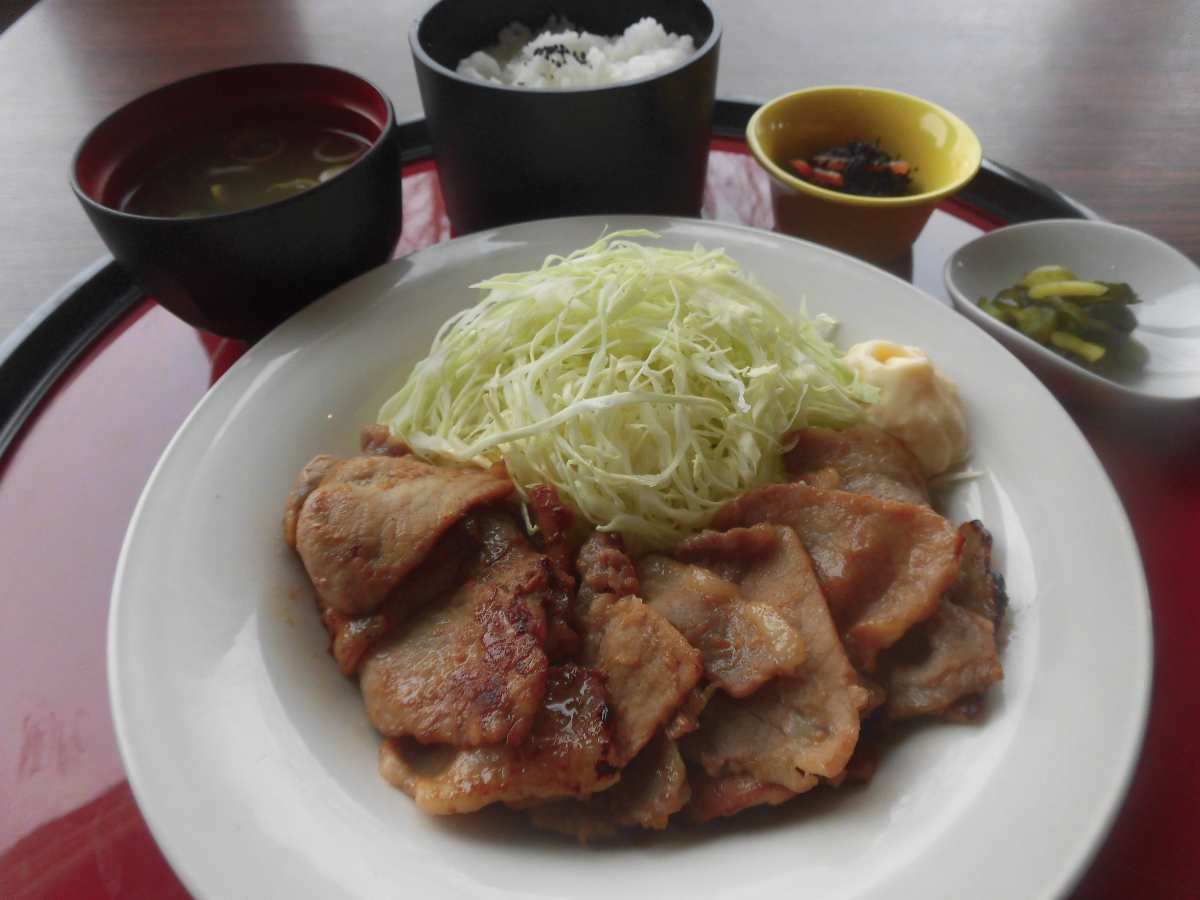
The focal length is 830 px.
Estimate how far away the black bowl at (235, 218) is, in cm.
31.8
